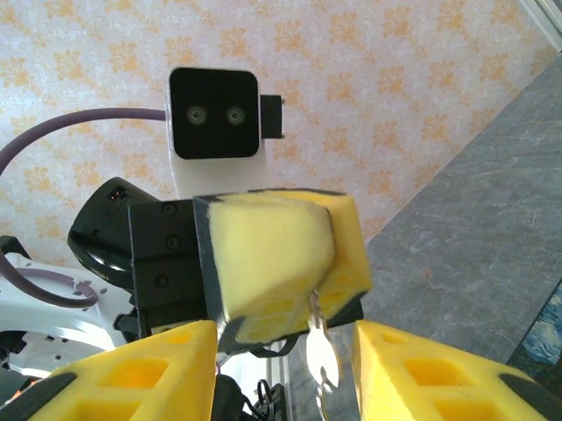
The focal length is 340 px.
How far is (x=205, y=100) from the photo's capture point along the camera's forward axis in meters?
0.157

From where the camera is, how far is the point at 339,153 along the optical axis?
2.132ft

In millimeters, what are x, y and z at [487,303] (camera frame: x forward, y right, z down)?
(353, 211, 99)

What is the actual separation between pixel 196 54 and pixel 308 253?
0.590 meters

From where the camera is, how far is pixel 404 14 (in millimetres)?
581

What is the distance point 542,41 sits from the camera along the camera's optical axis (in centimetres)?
60.4

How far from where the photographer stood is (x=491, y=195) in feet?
1.487

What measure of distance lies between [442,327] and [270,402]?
28.5cm

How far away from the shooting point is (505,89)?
62.7 centimetres

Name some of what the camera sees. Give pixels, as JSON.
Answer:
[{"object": "small silvery key", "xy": [320, 353]}]

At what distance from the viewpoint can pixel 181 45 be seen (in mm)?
579

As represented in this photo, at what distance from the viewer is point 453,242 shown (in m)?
0.451

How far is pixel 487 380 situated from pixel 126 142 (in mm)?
666

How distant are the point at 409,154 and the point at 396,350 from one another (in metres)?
0.636

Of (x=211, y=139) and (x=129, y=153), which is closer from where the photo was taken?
(x=211, y=139)

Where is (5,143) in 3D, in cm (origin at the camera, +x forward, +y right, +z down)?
(61.3, -50.3, -11.6)

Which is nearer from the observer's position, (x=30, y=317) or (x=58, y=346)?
(x=30, y=317)

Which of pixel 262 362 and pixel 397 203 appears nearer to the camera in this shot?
pixel 262 362
